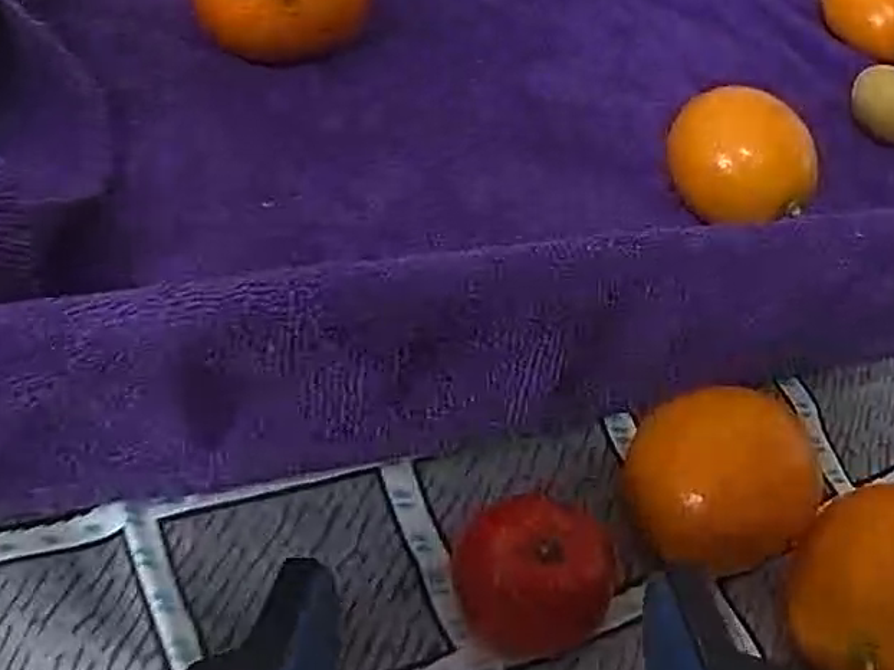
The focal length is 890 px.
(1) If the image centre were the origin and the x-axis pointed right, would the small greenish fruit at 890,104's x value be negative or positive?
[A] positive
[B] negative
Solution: A
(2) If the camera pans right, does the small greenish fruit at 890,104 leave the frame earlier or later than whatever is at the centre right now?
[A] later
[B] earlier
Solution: A
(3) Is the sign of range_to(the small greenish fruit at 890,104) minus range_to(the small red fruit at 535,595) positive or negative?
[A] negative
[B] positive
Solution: B
